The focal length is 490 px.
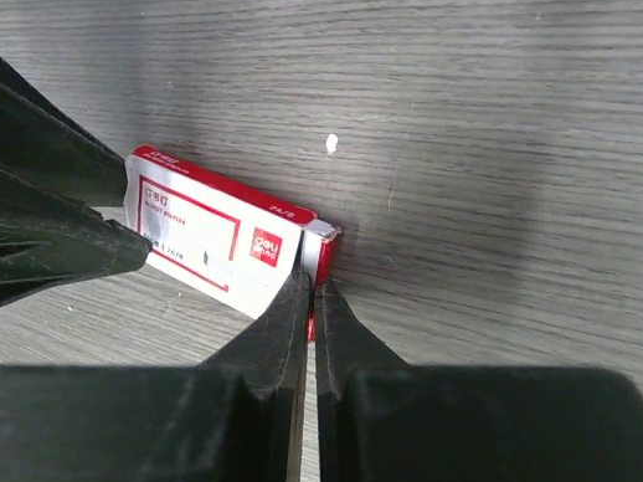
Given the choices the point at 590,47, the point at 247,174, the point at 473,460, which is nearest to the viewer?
the point at 473,460

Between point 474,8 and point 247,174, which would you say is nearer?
point 474,8

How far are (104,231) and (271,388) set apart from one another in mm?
90

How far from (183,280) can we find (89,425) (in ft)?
0.458

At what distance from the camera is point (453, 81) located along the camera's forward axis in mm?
117

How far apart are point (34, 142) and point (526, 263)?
13.5 centimetres

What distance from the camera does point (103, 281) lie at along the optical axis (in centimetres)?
21.1

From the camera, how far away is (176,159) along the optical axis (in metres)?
0.162

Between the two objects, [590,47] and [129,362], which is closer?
[590,47]

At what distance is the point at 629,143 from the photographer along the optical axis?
10.4 centimetres

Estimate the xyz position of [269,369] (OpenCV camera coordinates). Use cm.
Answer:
(-0.9, 2.1, 8.1)

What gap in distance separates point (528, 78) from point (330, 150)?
0.054m

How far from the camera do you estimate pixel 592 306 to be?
0.389ft

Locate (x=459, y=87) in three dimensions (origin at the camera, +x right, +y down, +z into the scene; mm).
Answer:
(34, -37, 117)

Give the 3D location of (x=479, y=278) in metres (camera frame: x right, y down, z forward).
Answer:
(0.042, 0.010, 0.130)

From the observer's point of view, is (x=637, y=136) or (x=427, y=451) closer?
(x=427, y=451)

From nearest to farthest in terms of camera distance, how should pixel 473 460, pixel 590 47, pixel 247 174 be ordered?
pixel 473 460
pixel 590 47
pixel 247 174

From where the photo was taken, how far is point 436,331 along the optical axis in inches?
5.56

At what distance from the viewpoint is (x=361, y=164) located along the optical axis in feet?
0.444

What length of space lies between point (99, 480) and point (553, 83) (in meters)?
0.113

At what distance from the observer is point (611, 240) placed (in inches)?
4.40

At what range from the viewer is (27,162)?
137 millimetres

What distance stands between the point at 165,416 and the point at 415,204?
0.347 ft
